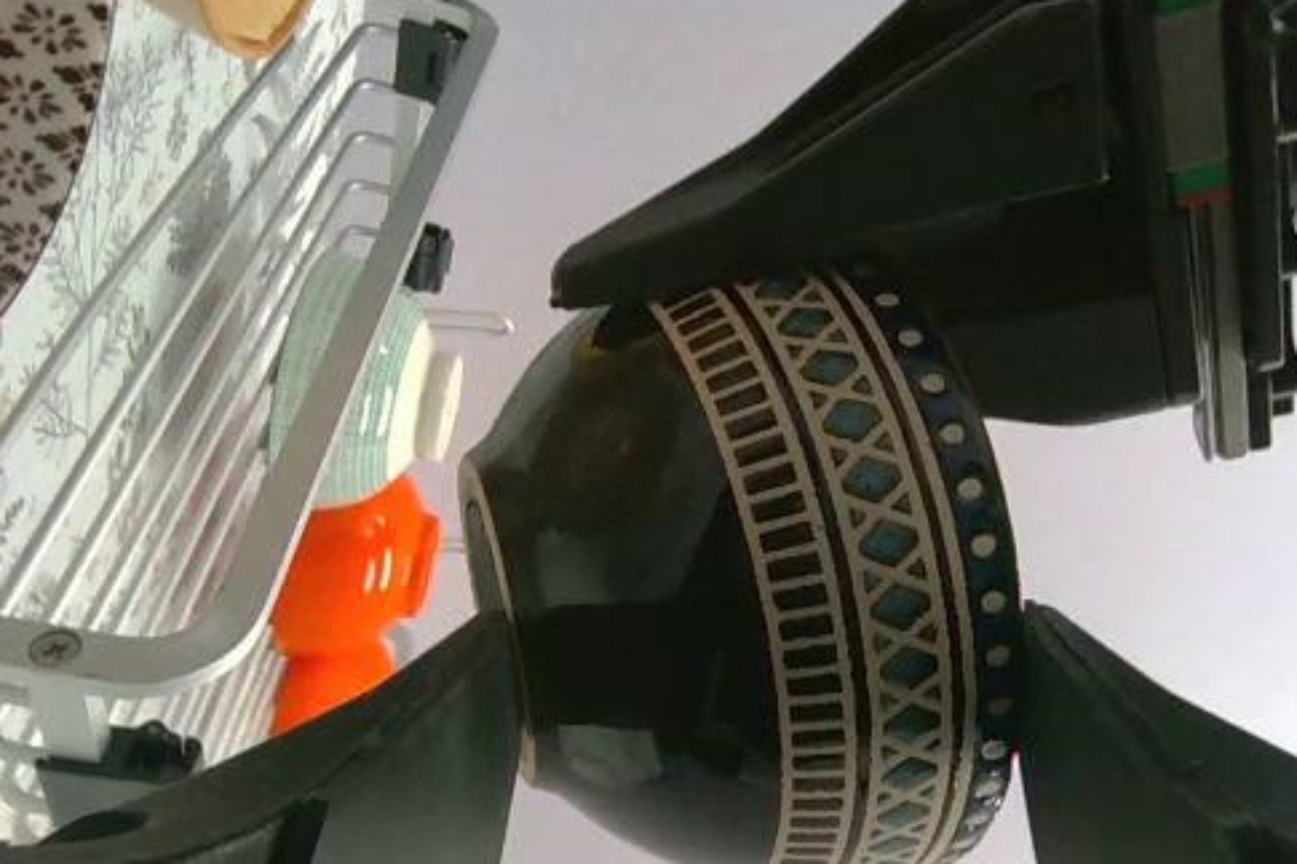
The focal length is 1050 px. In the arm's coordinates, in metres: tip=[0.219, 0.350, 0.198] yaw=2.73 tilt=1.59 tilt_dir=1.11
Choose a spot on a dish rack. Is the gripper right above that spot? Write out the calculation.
Dish rack: pixel (159, 557)
Spot straight below the gripper: (495, 583)
Error right in the picture ≈ -0.299 m
Error up in the picture ≈ -0.165 m (as if seen from straight overhead; perspective puts the point's pixel above the landing spot)
Picture right, in the arm's axes = (cos(yaw), sin(yaw)) = (cos(2.73), sin(2.73)) = (-0.916, 0.400)
Picture up, in the arm's axes = (-sin(yaw), cos(yaw)) = (-0.400, -0.916)
Move = error right · picture right + error up · picture up = -0.299 · (-0.916, 0.400) + (-0.165) · (-0.400, -0.916) = (0.340, 0.032) m
New position = tip + move = (0.219, 0.350) + (0.340, 0.032) = (0.559, 0.382) m
Distance to move = √(0.340² + 0.032²) = 0.342 m
Lined up (within 0.02 m)? 0.342 ≥ 0.02, so no
